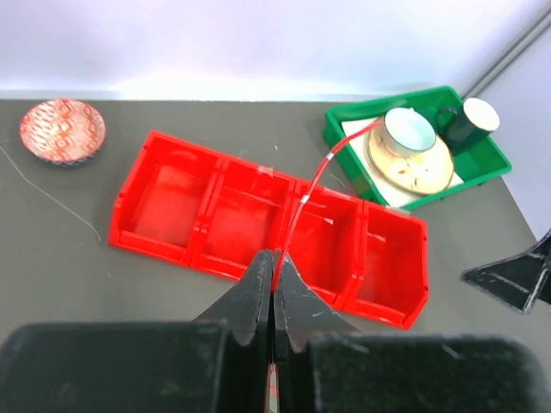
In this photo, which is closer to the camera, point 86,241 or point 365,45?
point 86,241

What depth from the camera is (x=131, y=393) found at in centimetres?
3.0

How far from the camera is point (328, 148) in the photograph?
2.512 feet

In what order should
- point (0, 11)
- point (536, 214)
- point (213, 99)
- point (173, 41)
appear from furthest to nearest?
point (536, 214) → point (213, 99) → point (173, 41) → point (0, 11)

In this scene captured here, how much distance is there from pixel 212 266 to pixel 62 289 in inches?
8.30

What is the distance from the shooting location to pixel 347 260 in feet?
1.921

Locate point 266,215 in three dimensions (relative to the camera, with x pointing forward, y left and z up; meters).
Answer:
(0.645, 0.017, -0.016)

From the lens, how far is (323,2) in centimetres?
64.6

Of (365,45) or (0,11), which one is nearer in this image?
(0,11)

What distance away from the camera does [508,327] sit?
683mm

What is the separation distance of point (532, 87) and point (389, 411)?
3.388ft

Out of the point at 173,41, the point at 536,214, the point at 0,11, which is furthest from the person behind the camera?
the point at 536,214

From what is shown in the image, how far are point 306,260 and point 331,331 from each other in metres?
0.601

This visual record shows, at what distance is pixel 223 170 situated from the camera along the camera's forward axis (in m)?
0.573

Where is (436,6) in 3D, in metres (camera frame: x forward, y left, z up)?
(0.713, -0.309, 0.385)

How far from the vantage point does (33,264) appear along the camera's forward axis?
0.512m

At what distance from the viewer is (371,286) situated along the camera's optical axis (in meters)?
0.642

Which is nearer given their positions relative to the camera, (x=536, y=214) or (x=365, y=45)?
(x=365, y=45)

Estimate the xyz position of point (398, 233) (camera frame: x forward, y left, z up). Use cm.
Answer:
(67.0, -22.2, -4.9)

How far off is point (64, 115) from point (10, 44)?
0.133 metres

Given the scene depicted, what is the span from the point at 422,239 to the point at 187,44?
1.738 feet

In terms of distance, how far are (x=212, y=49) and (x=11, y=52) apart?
1.064ft

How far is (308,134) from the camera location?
76.8cm
